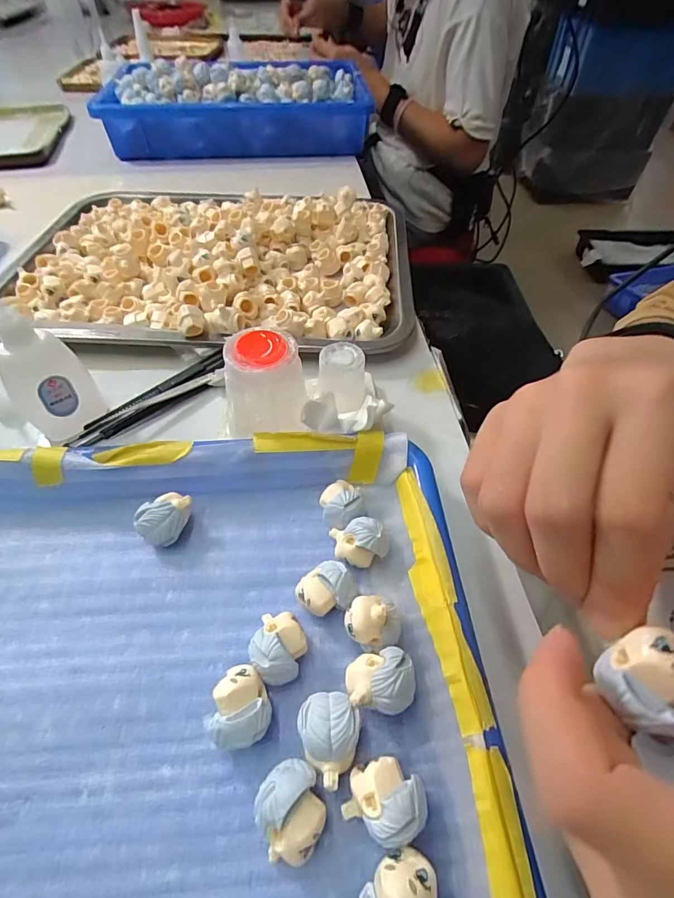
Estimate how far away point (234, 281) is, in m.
0.37
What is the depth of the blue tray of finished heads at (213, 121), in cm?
62.5
